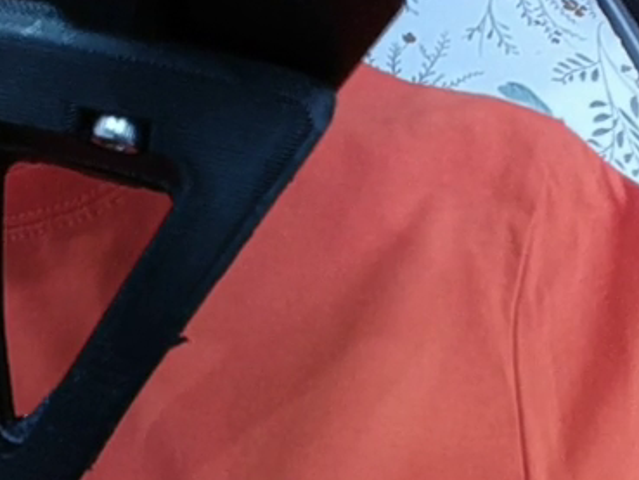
the spot at pixel x=515, y=181 z-depth (inches) = 7.0
the spot at pixel x=293, y=153 vs the spot at pixel x=338, y=461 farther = spot at pixel x=338, y=461
the spot at pixel x=494, y=122/the shirt at x=496, y=382 farther from lens = spot at pixel x=494, y=122
dist the shirt at x=496, y=382 to the spot at pixel x=274, y=116 (inches) = 4.0
the spot at pixel x=274, y=116 distance from lens (inches) = 2.7
